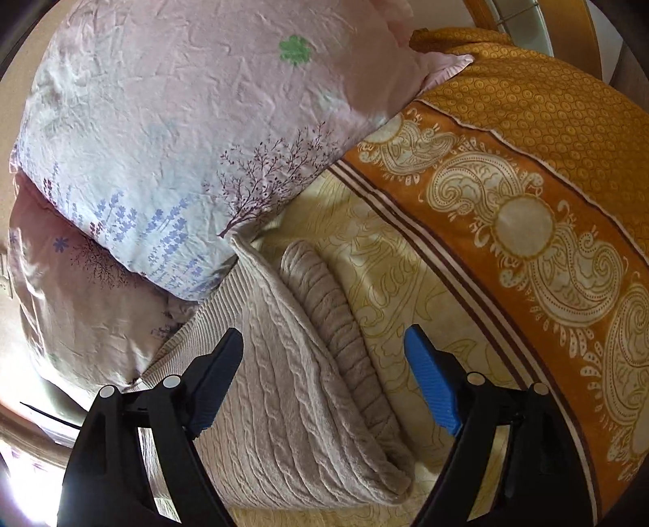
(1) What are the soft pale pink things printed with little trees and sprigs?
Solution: Pillows
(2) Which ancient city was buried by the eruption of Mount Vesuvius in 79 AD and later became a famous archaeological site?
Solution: The Roman city of Pompeii was buried by that eruption.
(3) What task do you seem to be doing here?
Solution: Folding or tidying a knitted item on a bed
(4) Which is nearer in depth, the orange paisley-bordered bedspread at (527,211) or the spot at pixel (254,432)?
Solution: orange paisley-bordered bedspread at (527,211)
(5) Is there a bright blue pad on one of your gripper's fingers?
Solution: Yes, on the right one
